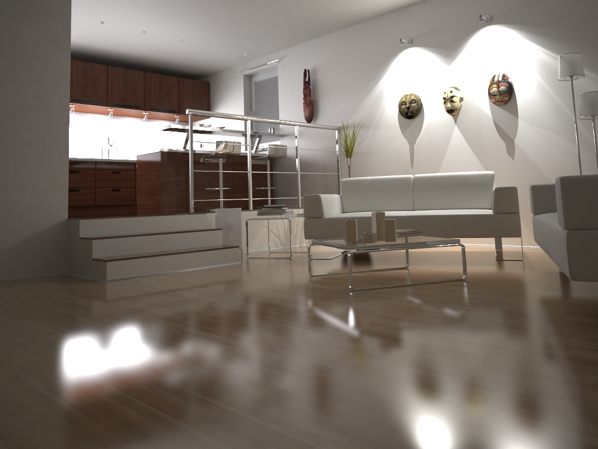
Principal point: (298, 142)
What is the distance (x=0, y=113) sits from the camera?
3987 mm

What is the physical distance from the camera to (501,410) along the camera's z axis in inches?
48.6

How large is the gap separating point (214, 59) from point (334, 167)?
274cm

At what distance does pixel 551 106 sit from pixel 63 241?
4.56 m

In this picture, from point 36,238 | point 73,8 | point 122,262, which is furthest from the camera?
point 73,8

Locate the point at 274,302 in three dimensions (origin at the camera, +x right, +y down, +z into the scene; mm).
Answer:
(-130, 834, 2669)

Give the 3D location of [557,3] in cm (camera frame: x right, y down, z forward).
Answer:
(248, -133, 491)

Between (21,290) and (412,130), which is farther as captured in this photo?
(412,130)

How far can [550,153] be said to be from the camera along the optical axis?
192 inches

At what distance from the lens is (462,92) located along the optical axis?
5.57 m

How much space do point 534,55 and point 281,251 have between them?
3219mm

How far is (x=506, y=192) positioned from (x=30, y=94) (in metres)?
3.87

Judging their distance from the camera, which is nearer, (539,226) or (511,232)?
(539,226)

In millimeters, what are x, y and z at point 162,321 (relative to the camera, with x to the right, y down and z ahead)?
(-620, 811, 2325)

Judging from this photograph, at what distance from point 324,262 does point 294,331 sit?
234 cm

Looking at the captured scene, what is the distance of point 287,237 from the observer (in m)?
5.95

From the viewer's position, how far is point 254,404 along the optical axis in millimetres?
1324

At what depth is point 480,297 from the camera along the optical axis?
8.57 ft

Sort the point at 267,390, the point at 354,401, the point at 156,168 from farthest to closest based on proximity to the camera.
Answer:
1. the point at 156,168
2. the point at 267,390
3. the point at 354,401

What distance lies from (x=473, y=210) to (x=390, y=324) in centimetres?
238

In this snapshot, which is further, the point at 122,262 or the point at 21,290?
the point at 122,262

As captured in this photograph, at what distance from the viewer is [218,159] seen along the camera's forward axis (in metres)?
6.66

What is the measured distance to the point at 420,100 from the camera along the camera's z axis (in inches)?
233
